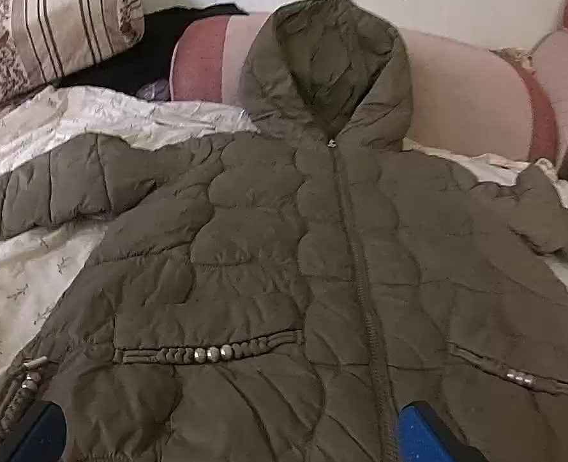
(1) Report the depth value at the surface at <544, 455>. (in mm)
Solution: The depth is 206 mm.
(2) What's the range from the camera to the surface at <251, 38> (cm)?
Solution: The surface at <251, 38> sits about 67.4 cm away.
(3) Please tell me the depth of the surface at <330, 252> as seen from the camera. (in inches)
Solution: About 15.1 in from the camera.
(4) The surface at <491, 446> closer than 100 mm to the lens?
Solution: Nope.
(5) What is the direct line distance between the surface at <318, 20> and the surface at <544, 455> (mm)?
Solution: Looks like 659 mm.
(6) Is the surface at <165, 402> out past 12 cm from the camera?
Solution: Yep.
